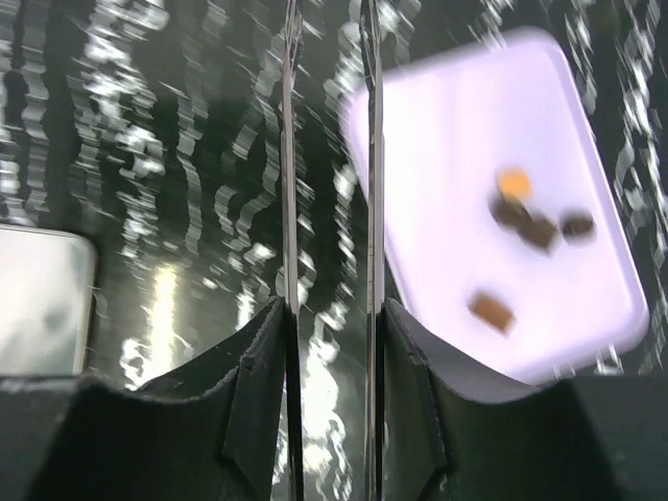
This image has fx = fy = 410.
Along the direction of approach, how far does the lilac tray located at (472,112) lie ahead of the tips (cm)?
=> 26.8 centimetres more.
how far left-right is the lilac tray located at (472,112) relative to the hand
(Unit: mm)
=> Estimate: 129 millimetres to the right.
